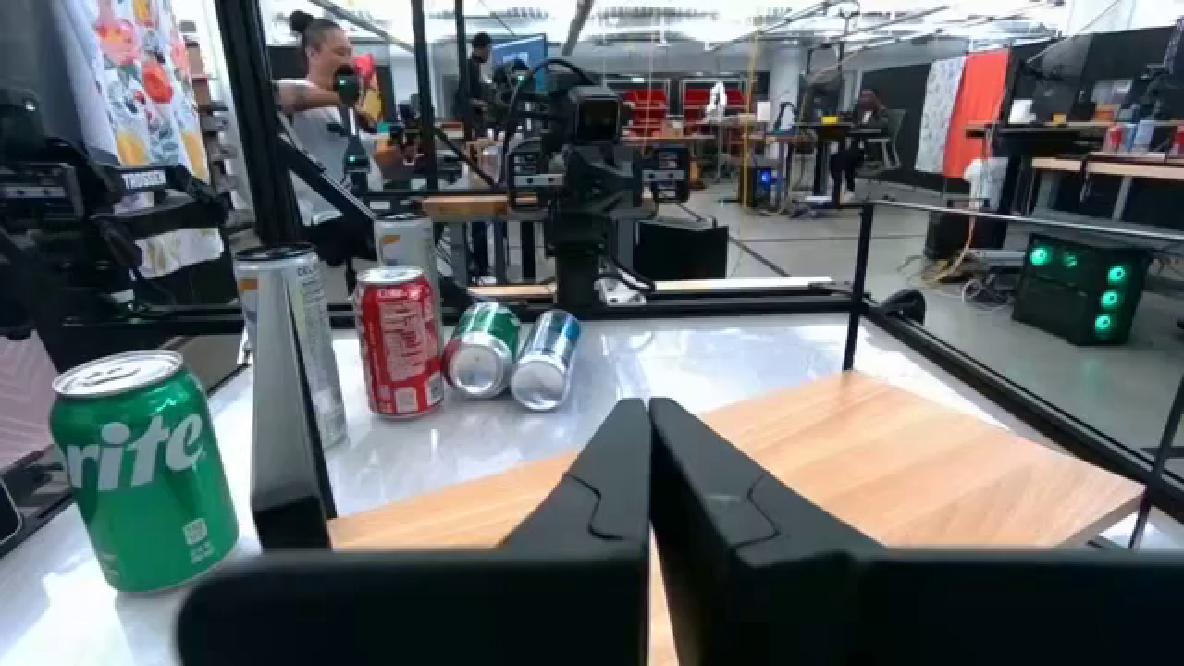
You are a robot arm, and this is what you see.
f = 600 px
Question: If you stuck a marker halfway between the blue-and-silver can at (541, 385) and the lid at (130, 370), which side of the marker would the blue-and-silver can at (541, 385) be on, left or right?
[A] right [B] left
Answer: [A] right

Question: Adding atmospheric haze in post, where far objects fade toward gray, which of the blue-and-silver can at (541, 385) or the lid at (130, 370) would fade more toward gray?
[A] the blue-and-silver can [B] the lid
Answer: [A] the blue-and-silver can

Question: If the camera may only move in a straight line, which of the blue-and-silver can at (541, 385) or the lid at (130, 370) is the shorter trip to bump?
[A] the blue-and-silver can [B] the lid
Answer: [B] the lid

Question: Suppose the blue-and-silver can at (541, 385) and the lid at (130, 370) trade spots. Would the blue-and-silver can at (541, 385) then be the one farther right in the image?
[A] yes [B] no
Answer: [B] no

